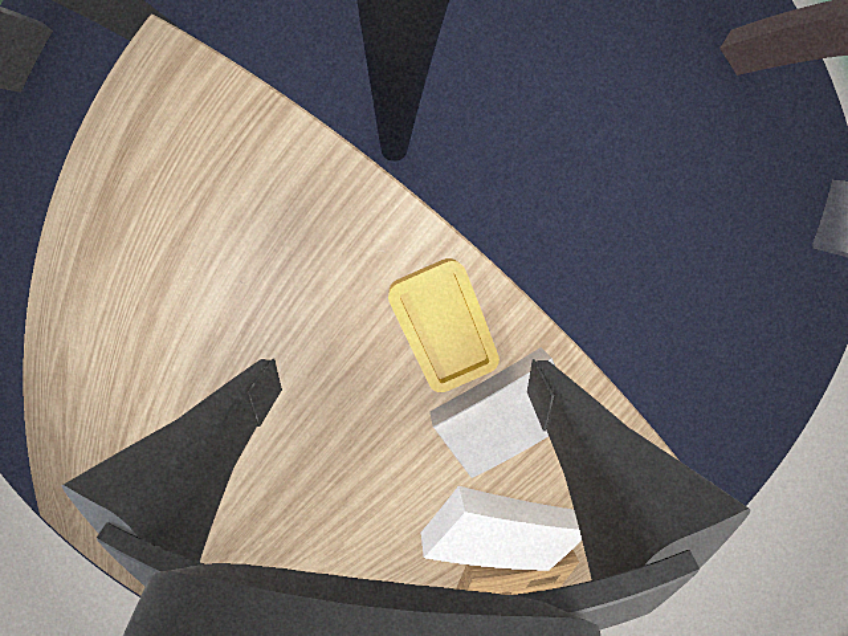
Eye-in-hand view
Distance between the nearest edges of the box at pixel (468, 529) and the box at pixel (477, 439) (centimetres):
3.2
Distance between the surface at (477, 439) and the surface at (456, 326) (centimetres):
9.5
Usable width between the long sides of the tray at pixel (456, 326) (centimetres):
4.1
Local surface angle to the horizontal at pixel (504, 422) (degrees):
0
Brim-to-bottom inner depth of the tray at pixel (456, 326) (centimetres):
0.8
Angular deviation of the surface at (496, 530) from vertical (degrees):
90
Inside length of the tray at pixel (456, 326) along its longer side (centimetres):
7.5
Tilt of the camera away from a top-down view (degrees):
18
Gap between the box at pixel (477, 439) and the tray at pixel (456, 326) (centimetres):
1.3
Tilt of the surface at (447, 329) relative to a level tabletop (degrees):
0
